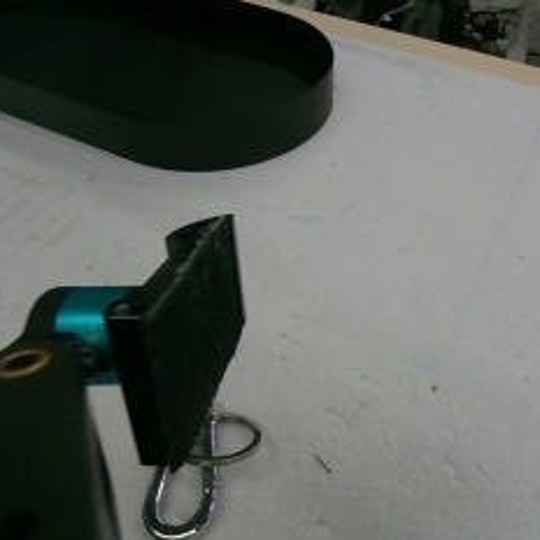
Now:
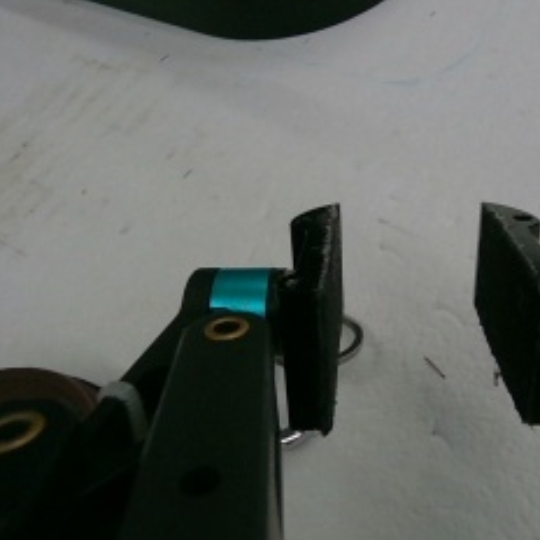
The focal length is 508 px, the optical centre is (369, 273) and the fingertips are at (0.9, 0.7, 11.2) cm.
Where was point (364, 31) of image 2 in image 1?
[276, 173]
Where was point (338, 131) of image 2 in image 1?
[249, 255]
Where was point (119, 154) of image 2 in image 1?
[38, 263]
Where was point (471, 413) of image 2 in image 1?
[352, 503]
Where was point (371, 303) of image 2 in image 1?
[270, 408]
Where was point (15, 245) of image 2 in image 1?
out of view
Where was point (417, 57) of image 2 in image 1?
[320, 198]
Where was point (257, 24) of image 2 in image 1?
[181, 156]
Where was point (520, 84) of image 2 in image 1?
[401, 227]
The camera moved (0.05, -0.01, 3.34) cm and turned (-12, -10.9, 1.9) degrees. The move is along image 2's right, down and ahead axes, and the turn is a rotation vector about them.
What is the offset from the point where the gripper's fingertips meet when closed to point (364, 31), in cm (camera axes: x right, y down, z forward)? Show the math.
In image 1: (276, 173)
Lens distortion: small
Corrected for the turn = (276, 173) rotated by (12, 10.9, -1.9) degrees = (366, 60)
Shift in y = 60 - 31 = 29 px
Pixels from centre = 60 - 273 = -213 px
Depth = (focal length * move down - pixels from centre * move ahead) / shift = (508 * (-0.01) - (-213) * 3.34) / 29 = (-5.08 - (-711.42)) / 29 = 706.34 / 29 = 24.4 cm
Right of the camera = (x - centre x) * depth / focal length = (364 - 369) * 24.4 / 508 = -0.2 cm
Down from the camera = (y - centre y) * depth / focal length = (31 - 273) * 24.4 / 508 = -11.6 cm
From the fingertips = (right, down, depth) - fingertips = (-0.2, -11.6, 24.4) - (0.9, 0.7, 11.2) = (-1.1, -12.3, 13.2) cm
Is that point where the fingertips would close? no
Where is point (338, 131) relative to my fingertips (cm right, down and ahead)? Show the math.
In image 1: (249, 255)
Lens distortion: small
Corrected for the turn = (249, 255) rotated by (12, 10.9, -1.9) degrees = (344, 150)
Shift in y = 150 - 131 = 19 px
Pixels from centre = 150 - 273 = -123 px
Depth = (focal length * move down - pixels from centre * move ahead) / shift = (508 * (-0.01) - (-123) * 3.34) / 19 = (-5.08 - (-410.82)) / 19 = 405.74 / 19 = 21.4 cm
Right of the camera = (x - centre x) * depth / focal length = (338 - 369) * 21.4 / 508 = -1.3 cm
Down from the camera = (y - centre y) * depth / focal length = (131 - 273) * 21.4 / 508 = -6.0 cm
From the fingertips = (right, down, depth) - fingertips = (-1.3, -6.0, 21.4) - (0.9, 0.7, 11.2) = (-2.2, -6.7, 10.2) cm
Is that point where the fingertips would close? no
